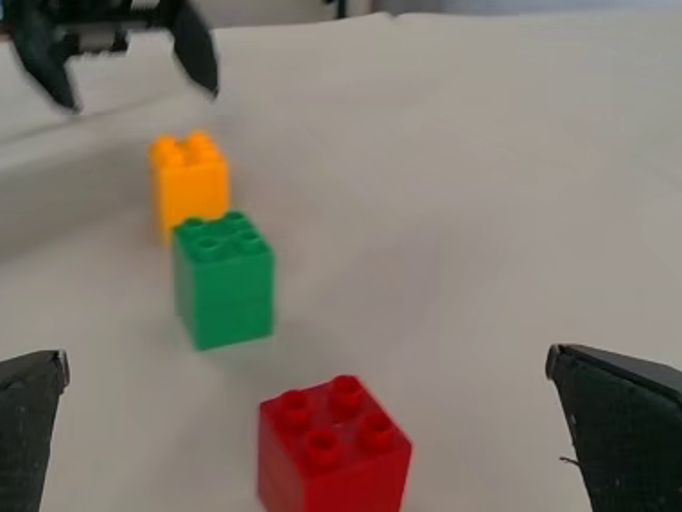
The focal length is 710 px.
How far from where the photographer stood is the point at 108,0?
1.192 ft

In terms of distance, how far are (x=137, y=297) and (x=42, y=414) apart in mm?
211

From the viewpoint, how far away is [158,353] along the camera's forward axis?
0.268 m

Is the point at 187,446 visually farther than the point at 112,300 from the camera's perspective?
No

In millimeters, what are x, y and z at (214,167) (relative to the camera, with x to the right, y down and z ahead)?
(-57, -39, 319)

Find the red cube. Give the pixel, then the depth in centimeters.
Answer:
(332, 469), 17.4 centimeters

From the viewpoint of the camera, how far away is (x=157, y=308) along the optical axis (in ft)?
0.954

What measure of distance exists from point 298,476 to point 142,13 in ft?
0.963

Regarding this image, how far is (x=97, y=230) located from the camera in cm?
33.6

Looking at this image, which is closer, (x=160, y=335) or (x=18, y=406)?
(x=18, y=406)

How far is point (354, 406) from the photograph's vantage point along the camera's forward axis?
192 millimetres

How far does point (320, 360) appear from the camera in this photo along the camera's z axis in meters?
0.273

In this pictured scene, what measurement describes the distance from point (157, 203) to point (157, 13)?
0.399 ft

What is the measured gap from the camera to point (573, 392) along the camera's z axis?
10.0cm

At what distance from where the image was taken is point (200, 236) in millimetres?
263

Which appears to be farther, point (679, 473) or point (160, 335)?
point (160, 335)

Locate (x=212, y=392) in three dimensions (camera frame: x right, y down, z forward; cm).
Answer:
(-4.7, 4.9, 25.2)

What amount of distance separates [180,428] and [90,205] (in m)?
0.164
